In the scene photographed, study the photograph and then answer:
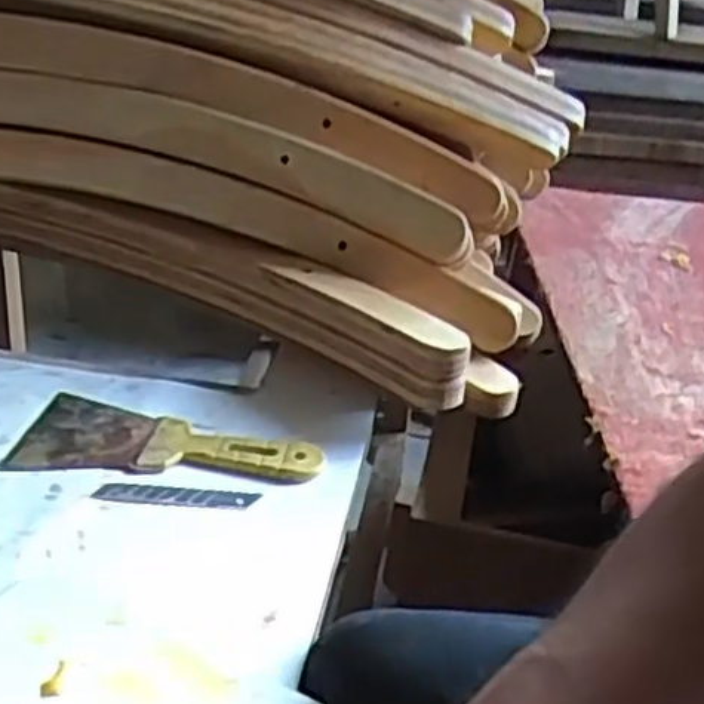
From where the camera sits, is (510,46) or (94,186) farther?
(510,46)

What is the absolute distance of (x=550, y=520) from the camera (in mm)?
1204

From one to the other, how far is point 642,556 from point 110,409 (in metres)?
0.453

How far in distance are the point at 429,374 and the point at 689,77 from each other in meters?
1.917

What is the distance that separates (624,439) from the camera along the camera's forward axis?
2.879ft

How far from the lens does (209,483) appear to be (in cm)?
63.3

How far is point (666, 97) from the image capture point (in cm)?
226.1

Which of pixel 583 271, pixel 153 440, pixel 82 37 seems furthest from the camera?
pixel 583 271

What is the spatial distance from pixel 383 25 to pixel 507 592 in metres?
0.570

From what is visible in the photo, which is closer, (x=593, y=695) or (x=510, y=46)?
(x=593, y=695)

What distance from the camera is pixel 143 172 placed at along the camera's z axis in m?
0.797

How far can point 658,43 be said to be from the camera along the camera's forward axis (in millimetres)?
2381

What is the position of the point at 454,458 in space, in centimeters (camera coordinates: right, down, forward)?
(11.7, 12.3, 113.1)

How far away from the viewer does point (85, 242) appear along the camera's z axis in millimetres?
862

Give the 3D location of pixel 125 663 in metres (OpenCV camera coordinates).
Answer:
(-0.112, 0.154, 0.487)

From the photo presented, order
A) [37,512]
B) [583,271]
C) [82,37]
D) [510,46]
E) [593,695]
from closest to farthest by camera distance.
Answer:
[593,695] < [37,512] < [82,37] < [510,46] < [583,271]

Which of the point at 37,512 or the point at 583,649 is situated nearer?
the point at 583,649

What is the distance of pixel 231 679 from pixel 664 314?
2.637 feet

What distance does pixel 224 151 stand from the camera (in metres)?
0.775

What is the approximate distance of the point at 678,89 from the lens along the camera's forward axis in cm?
228.3

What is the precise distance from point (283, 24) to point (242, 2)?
0.038 m

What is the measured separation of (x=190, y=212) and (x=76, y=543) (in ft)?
1.034

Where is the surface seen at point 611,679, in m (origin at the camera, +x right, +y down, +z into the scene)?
(0.080, 0.101, 0.301)
